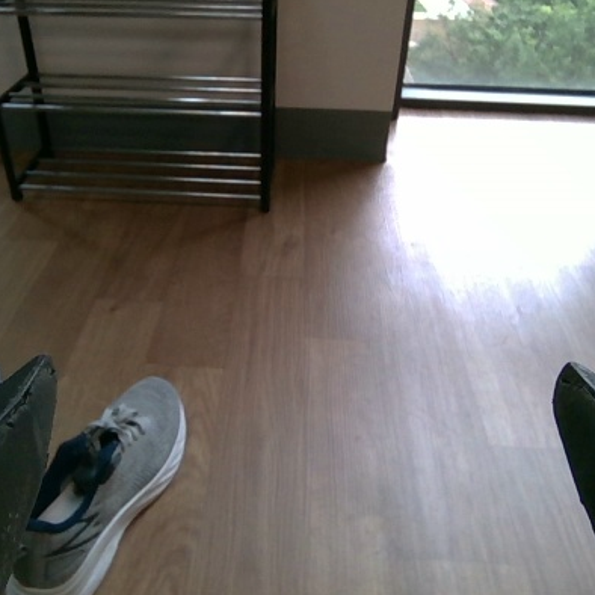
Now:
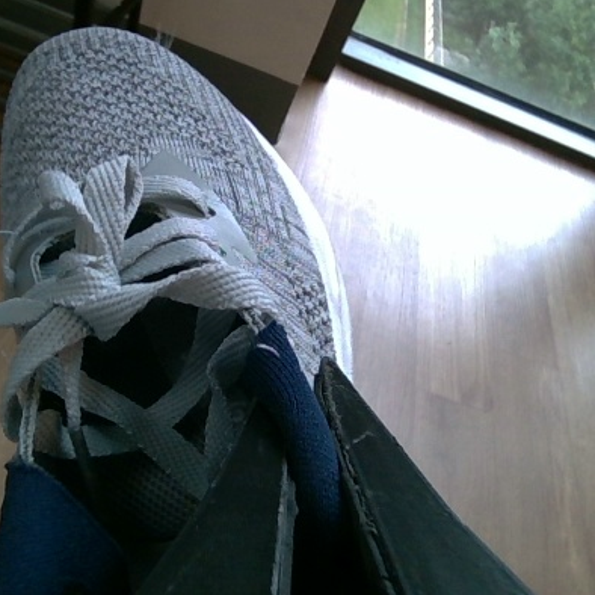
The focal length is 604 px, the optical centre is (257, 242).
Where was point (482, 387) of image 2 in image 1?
hidden
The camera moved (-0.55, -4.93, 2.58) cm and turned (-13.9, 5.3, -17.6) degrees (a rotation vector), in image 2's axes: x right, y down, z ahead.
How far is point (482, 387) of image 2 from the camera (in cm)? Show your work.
Match in image 1: hidden, so can't triangulate
Depth by eye ≈ 78.8 cm
